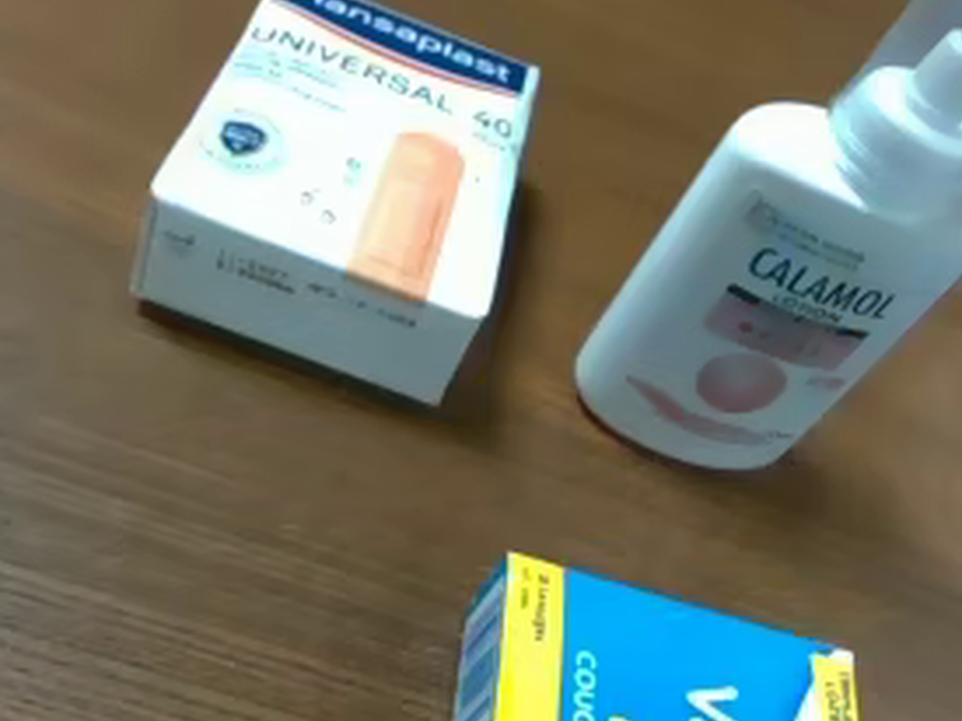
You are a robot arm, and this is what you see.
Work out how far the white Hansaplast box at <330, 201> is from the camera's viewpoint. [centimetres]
26.3 cm
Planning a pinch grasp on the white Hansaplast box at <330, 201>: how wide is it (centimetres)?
7.9 cm
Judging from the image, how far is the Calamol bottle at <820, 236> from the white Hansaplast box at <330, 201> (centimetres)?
10.9 cm
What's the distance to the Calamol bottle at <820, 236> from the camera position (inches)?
9.4 in
